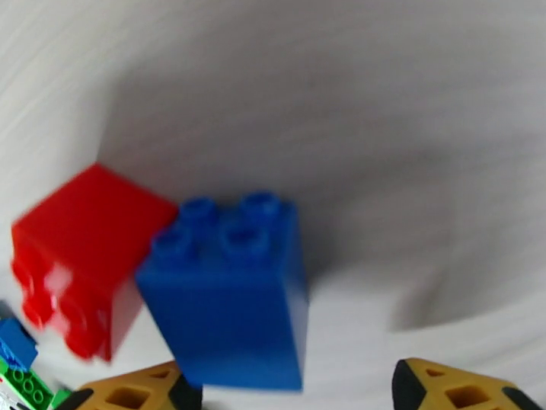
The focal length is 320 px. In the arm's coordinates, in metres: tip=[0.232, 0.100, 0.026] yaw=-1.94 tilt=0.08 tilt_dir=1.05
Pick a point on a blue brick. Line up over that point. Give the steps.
Blue brick: pixel (221, 277)
Spot straight below the gripper: (314, 338)
Offset right in the picture ≈ -0.015 m
Offset up in the picture ≈ 0.050 m
Picture right, in the arm's axes = (cos(yaw), sin(yaw)) = (cos(-1.94), sin(-1.94)) = (-0.361, -0.933)
Picture up, in the arm's axes = (-sin(yaw), cos(yaw)) = (0.933, -0.361)
Move = offset right × picture right + offset up × picture up = -0.015 × (-0.361, -0.933) + 0.050 × (0.933, -0.361) = (0.052, -0.004) m
New position = tip + move = (0.232, 0.100) + (0.052, -0.004) = (0.284, 0.096) m
Length of the move = √(0.052² + (-0.004)²) = 0.052 m
Lined up already (within 0.02 m)? 0.052 ≥ 0.02, so no
